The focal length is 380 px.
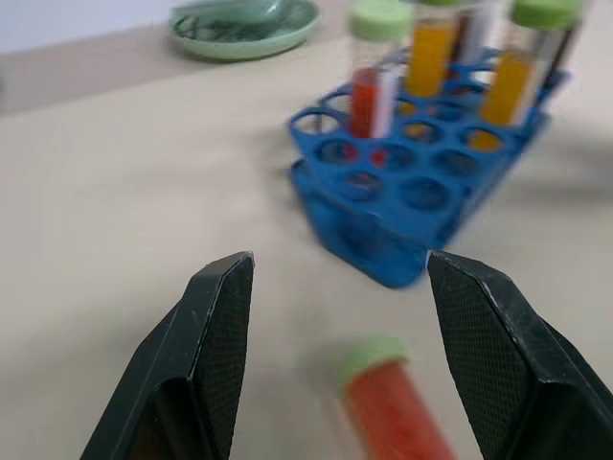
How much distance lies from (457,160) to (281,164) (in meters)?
0.131

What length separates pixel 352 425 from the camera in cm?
16.1

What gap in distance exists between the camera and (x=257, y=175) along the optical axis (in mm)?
286

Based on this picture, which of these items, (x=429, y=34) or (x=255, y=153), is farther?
(x=255, y=153)

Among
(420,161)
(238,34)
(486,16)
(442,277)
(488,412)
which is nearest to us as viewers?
(488,412)

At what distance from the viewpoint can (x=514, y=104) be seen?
241mm

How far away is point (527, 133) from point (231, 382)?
266 mm

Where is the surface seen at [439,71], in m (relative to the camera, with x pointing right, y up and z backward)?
(0.094, 0.115, -0.265)

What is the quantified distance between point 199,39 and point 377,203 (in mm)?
380

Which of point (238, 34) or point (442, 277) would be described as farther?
point (238, 34)

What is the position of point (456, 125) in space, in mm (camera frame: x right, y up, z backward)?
(101, 73, -251)

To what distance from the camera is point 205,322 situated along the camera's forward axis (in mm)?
67

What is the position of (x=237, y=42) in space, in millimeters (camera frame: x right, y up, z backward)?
(-81, 221, -430)

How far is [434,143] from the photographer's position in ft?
0.791

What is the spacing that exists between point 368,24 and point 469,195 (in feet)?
0.359

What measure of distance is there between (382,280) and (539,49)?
7.96 inches

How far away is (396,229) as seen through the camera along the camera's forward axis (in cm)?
19.1

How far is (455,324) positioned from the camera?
0.087 metres

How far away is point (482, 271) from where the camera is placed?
0.080 m

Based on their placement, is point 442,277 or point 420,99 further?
point 420,99

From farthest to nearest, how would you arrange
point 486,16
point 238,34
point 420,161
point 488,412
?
point 238,34, point 486,16, point 420,161, point 488,412

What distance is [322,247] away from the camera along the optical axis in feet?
0.775
